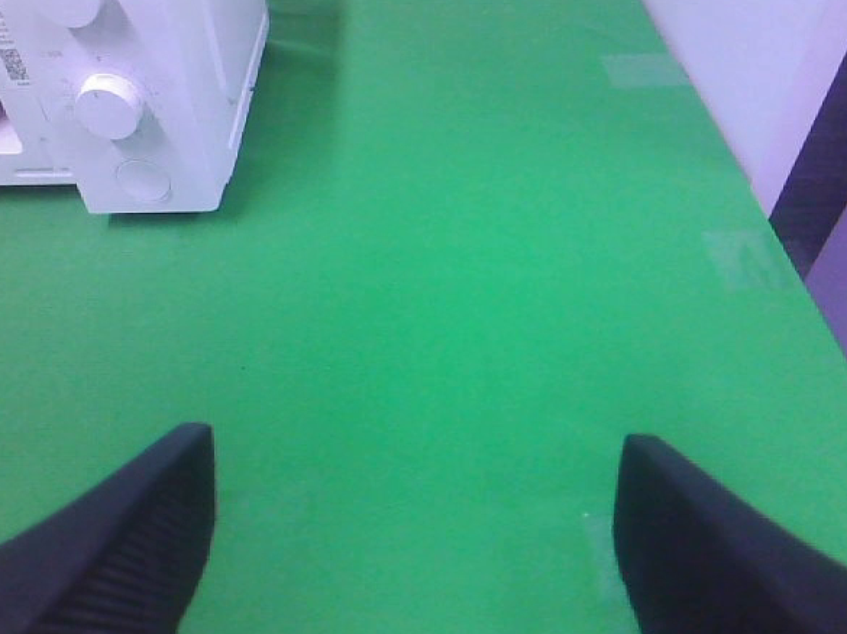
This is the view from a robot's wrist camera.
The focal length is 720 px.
The planar move that aligns the end effector with the round button at (109,103) is 183mm to the left and 27mm up.
Projected onto the approach axis, the distance from the fingertips to the round button at (109,103) comes to 352mm.
